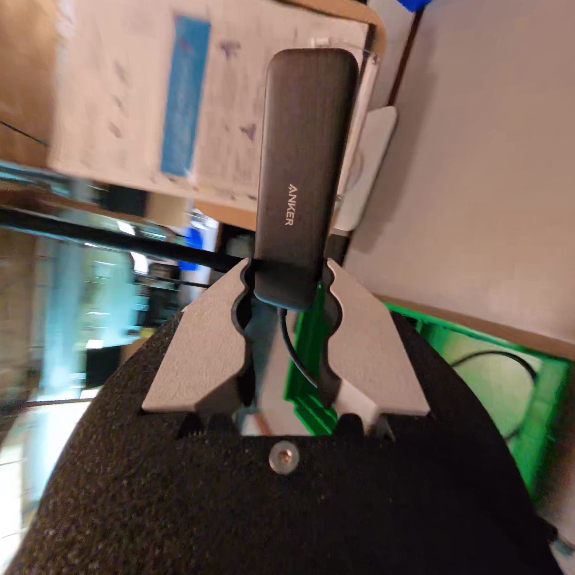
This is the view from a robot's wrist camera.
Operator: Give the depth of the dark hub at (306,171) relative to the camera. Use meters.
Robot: Approximately 0.113 meters
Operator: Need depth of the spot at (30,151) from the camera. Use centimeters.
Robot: Approximately 452.8 centimeters
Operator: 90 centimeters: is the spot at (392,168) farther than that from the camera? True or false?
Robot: False
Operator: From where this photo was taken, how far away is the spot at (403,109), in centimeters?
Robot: Approximately 42.0 centimeters
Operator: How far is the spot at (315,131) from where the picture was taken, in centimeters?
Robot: Approximately 10.7 centimeters
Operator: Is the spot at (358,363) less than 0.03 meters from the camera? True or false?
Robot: False
